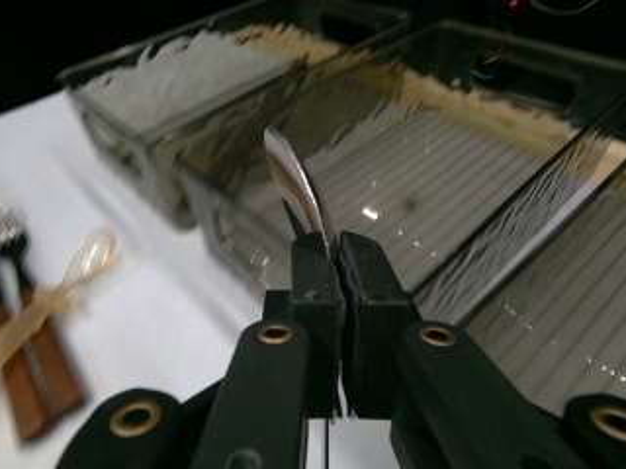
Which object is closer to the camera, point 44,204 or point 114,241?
point 114,241

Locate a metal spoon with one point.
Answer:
(292, 182)

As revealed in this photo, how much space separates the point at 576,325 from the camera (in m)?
0.234

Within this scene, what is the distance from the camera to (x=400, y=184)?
1.064 ft

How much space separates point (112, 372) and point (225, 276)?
84mm

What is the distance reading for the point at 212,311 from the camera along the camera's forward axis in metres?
0.250

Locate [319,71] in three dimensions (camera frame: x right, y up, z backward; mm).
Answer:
(4, 120, -312)

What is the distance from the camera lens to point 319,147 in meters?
0.327

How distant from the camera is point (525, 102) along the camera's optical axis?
1.113 ft

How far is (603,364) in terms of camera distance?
220 mm

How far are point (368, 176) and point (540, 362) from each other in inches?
6.80

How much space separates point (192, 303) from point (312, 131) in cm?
14.9

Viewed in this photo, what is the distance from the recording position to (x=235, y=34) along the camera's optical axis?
423 mm

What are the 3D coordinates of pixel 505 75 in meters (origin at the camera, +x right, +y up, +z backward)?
(0.151, 0.125, -0.342)

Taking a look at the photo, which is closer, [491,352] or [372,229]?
[491,352]

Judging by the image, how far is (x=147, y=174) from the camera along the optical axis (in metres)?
0.276

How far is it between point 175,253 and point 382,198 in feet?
0.501

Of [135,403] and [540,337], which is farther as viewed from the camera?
[540,337]
